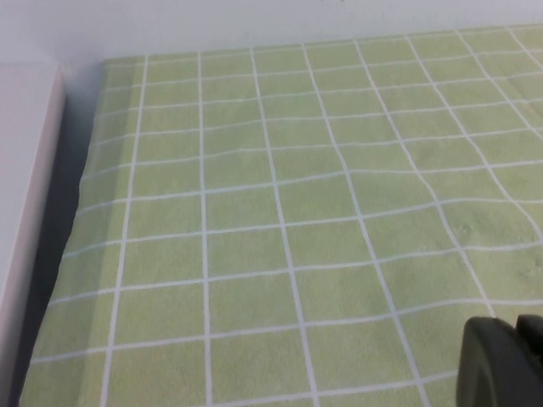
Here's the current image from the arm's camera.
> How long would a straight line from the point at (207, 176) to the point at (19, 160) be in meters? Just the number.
0.140
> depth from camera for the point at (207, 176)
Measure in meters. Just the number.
0.408
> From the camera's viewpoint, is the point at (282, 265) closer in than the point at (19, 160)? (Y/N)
Y
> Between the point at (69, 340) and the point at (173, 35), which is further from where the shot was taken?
point at (173, 35)
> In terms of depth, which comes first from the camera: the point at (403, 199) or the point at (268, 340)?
point at (268, 340)
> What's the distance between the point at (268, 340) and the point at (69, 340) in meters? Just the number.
0.101
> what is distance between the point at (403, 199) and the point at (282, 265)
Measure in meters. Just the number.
0.096
